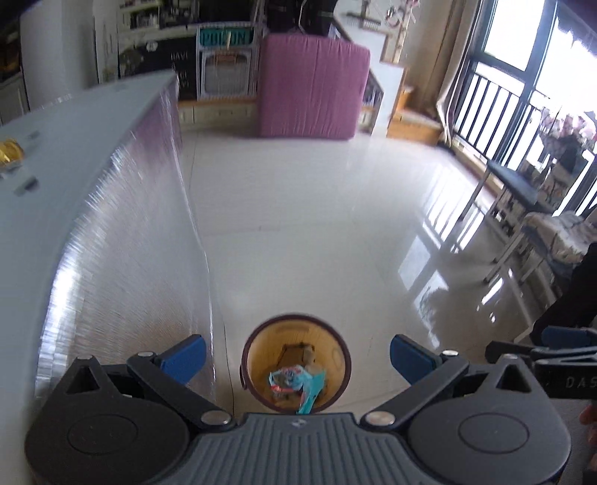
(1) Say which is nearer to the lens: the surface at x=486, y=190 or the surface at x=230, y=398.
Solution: surface at x=230, y=398
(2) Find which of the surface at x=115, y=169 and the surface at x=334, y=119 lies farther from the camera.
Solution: surface at x=334, y=119
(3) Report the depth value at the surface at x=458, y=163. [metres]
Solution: 2.14
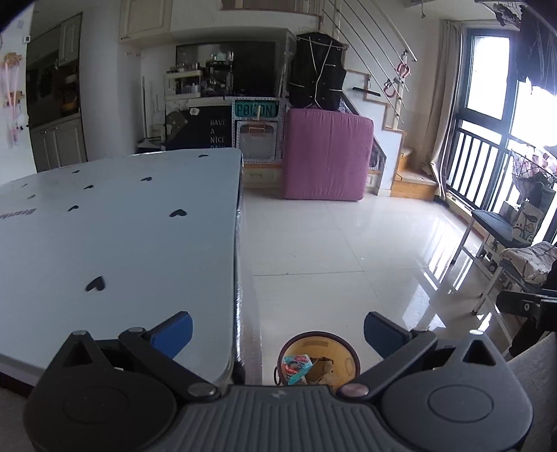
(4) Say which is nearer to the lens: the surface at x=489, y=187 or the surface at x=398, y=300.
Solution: surface at x=398, y=300
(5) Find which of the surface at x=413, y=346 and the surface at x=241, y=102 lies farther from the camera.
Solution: surface at x=241, y=102
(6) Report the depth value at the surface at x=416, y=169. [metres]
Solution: 2.66
